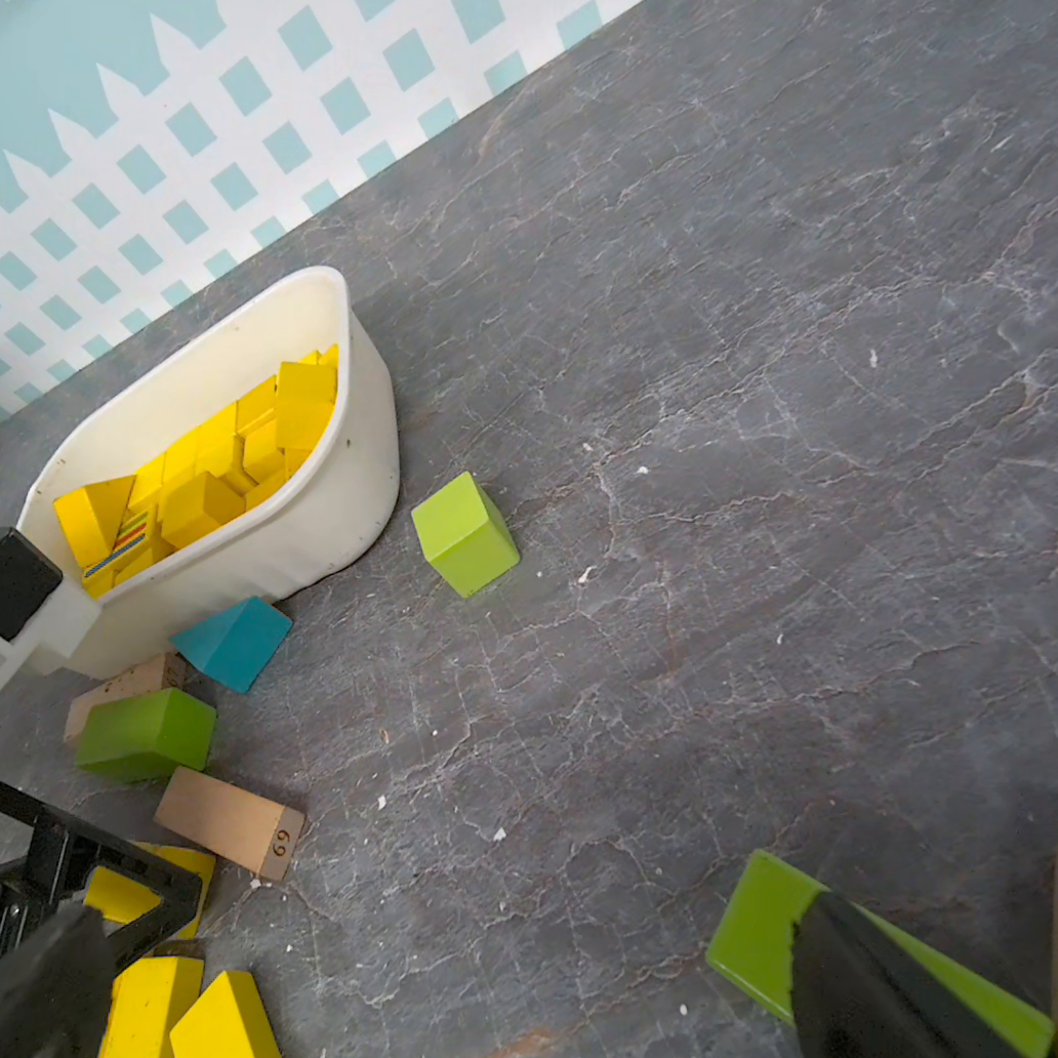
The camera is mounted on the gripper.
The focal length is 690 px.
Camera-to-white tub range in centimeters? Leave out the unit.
30.9
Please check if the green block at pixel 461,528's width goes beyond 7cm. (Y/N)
N
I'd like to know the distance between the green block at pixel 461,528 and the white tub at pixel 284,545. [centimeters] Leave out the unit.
8.7
